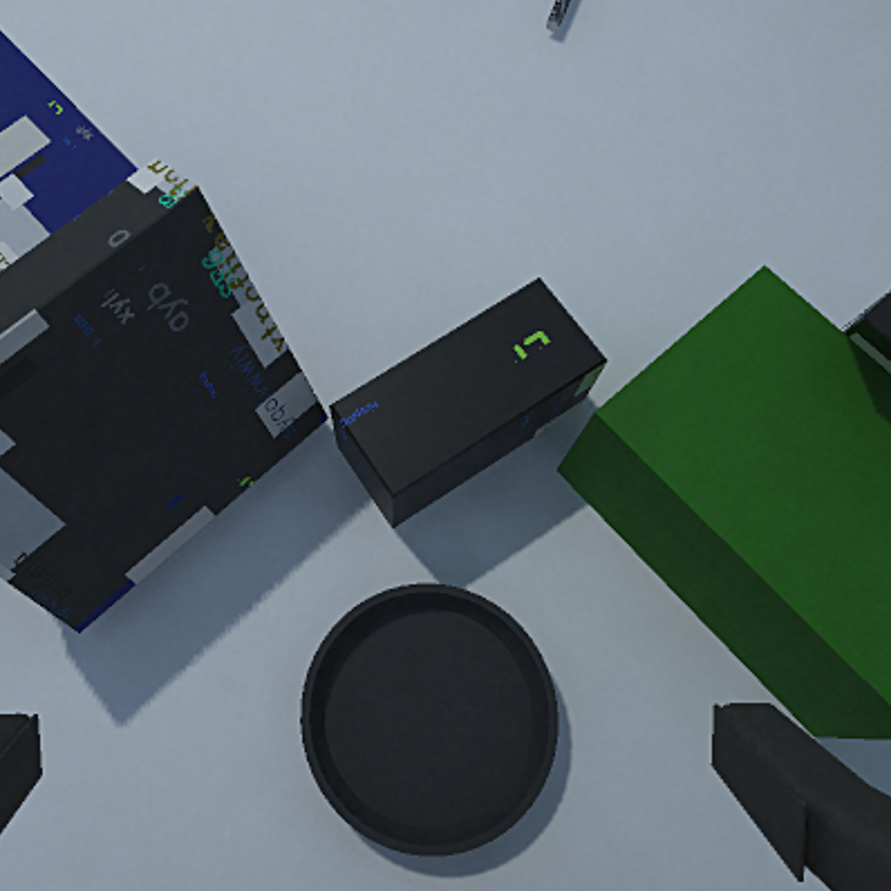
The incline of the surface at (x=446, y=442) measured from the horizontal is 1°.
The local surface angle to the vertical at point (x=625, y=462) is 1°.
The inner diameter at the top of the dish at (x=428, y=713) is 6.3 centimeters.
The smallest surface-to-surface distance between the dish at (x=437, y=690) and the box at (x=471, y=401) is 1.8 centimeters.
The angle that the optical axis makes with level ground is 72°.
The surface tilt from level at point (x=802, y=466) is 0°.
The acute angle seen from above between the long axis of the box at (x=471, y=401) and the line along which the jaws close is 32°.
